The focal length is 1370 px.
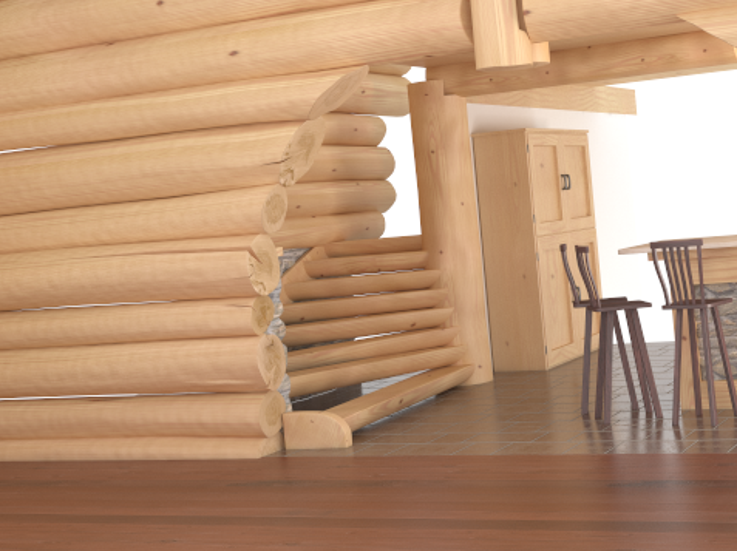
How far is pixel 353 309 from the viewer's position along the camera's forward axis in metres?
12.7

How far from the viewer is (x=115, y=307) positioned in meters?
10.8

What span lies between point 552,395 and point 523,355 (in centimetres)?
191

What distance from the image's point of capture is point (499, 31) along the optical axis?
351 inches

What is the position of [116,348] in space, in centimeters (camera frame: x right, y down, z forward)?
(-192, 55, 1080)

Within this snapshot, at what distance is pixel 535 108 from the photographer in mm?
15263

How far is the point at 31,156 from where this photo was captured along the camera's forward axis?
11138 mm

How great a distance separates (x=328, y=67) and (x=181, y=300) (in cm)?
217

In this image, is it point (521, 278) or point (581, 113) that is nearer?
point (521, 278)

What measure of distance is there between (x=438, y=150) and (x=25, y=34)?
395cm

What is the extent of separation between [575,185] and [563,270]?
1.06 metres

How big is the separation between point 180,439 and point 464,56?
4.27m

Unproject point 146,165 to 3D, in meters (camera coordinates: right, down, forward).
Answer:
(-1.67, -0.83, 10.52)

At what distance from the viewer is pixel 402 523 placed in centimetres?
757

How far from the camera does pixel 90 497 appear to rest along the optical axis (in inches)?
367

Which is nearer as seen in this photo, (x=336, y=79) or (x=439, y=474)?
(x=439, y=474)

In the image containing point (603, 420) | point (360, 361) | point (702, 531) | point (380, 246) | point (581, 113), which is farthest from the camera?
point (581, 113)

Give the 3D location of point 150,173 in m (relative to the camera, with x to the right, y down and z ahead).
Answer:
(-1.64, -0.78, 10.52)

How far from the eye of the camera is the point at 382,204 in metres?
14.5

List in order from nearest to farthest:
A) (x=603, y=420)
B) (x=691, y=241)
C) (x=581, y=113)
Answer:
1. (x=691, y=241)
2. (x=603, y=420)
3. (x=581, y=113)

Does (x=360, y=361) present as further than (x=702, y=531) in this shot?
Yes

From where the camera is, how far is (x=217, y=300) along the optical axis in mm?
10391

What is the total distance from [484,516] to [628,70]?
227 inches
